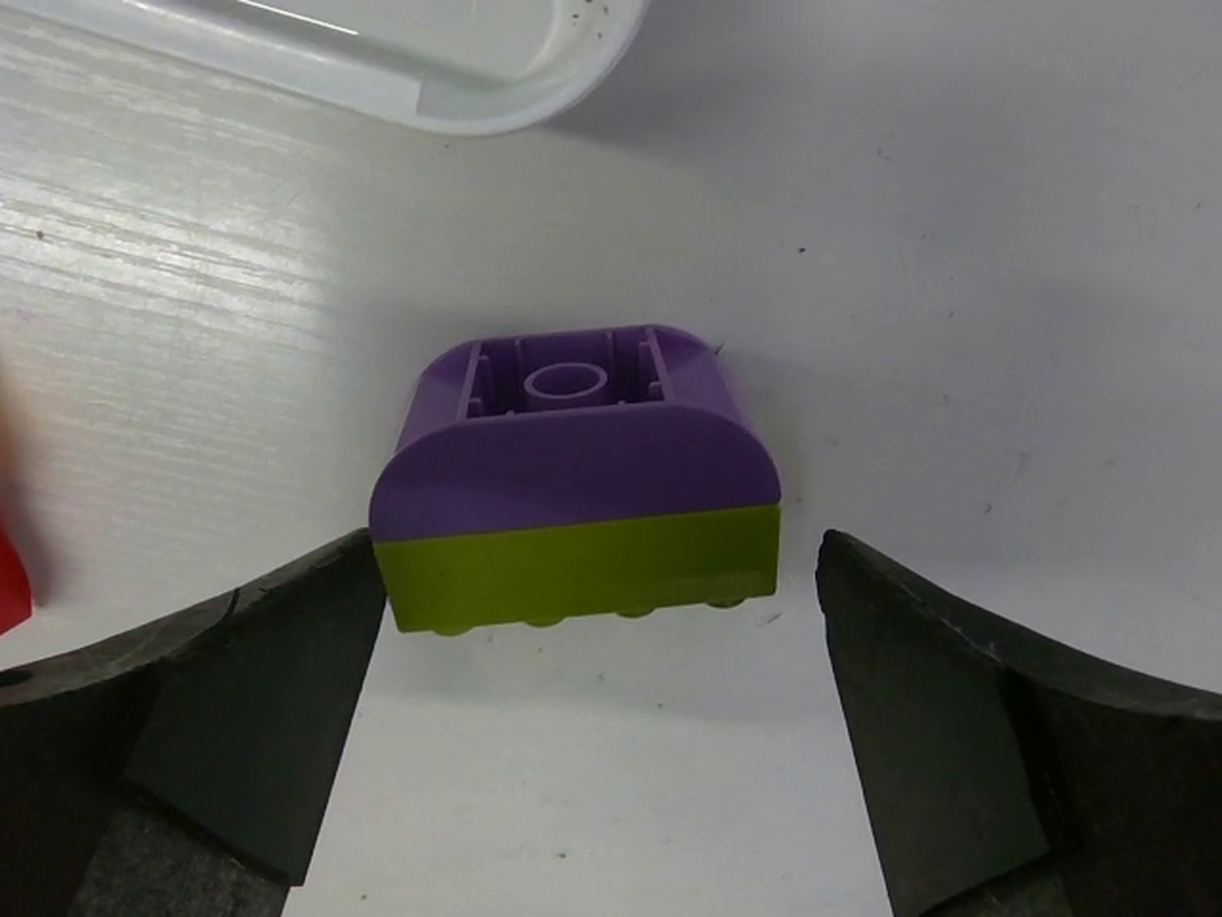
Looking at the picture, what's the actual width of the purple-lime brick (millimeters)? No need to be exact. Answer in JSON.
Answer: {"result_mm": 59}
Need depth of the purple-lime brick from the camera. (Unit: millimeters) No need to be exact. Answer in JSON.
Answer: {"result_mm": 113}
